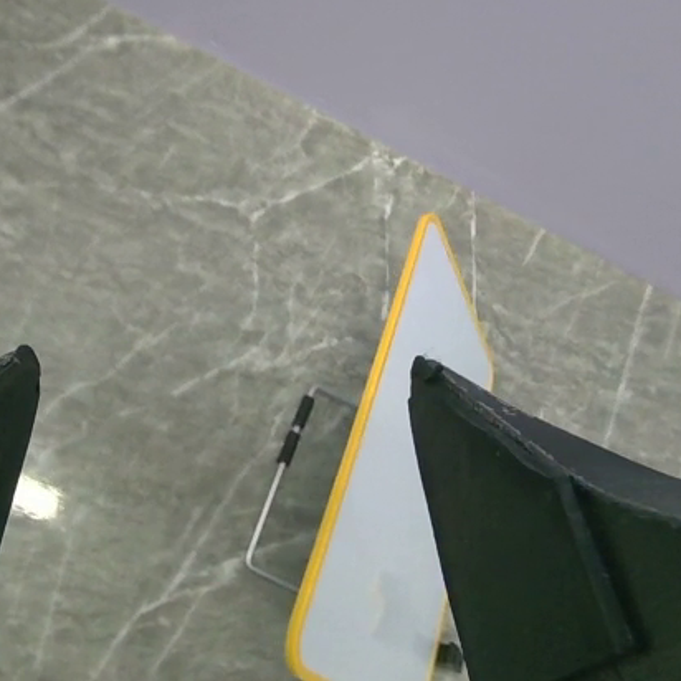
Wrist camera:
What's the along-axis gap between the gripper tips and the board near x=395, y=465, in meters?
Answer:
The forward offset of the board near x=395, y=465 from the gripper's fingertips along the gripper's axis is 0.088 meters.
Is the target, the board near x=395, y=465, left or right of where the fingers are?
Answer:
To center on the board near x=395, y=465, the arm must translate right.
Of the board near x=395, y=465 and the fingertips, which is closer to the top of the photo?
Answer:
The fingertips are nearer the top of the photo than the board near x=395, y=465.
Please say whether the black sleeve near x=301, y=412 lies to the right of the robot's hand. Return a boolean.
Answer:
true
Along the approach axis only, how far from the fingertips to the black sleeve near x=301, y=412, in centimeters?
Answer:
Depth-wise, along the approach, the black sleeve near x=301, y=412 lies in front of the fingers by 17.7 centimeters.
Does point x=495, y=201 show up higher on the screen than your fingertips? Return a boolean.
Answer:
True.
